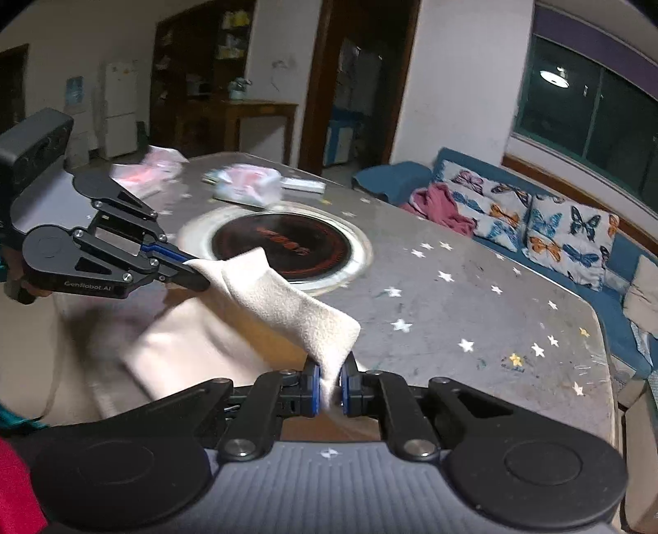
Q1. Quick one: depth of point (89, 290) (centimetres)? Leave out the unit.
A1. 15.3

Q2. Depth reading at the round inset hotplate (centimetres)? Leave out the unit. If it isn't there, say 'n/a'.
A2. 48.9

